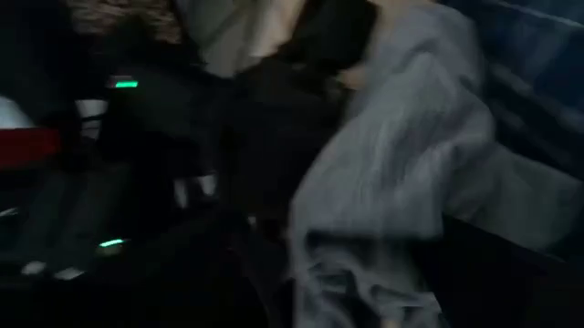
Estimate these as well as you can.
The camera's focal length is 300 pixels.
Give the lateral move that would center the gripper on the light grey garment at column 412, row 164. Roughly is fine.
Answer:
right: 0.03 m
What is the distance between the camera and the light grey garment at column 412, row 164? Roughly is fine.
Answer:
0.10 m
